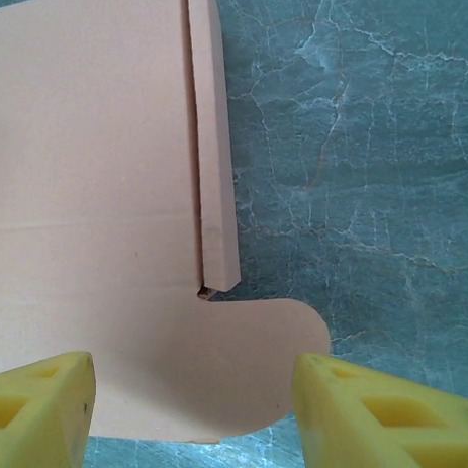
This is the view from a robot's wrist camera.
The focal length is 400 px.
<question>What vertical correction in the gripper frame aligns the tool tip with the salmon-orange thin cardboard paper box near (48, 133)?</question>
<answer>Up 4.2 cm</answer>
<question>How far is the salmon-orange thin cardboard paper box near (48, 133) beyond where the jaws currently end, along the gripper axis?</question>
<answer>5.9 cm</answer>
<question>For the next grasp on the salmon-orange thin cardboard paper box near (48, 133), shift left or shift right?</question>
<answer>Left</answer>
